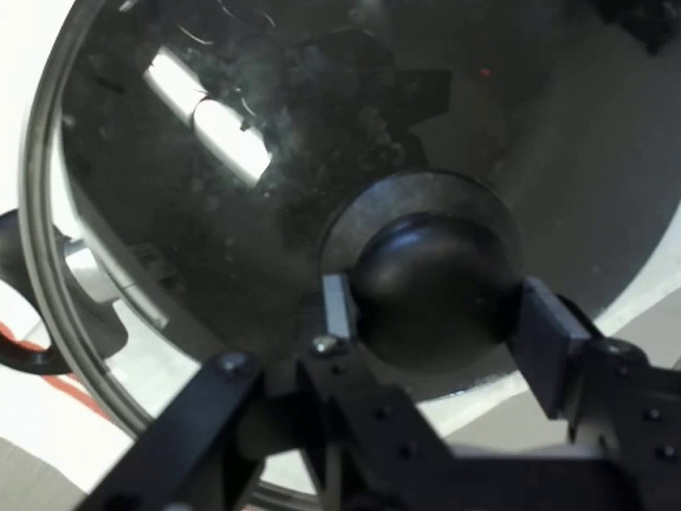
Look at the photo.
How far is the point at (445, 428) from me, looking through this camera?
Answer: approx. 18.8 inches
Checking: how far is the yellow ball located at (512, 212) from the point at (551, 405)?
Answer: not in this picture
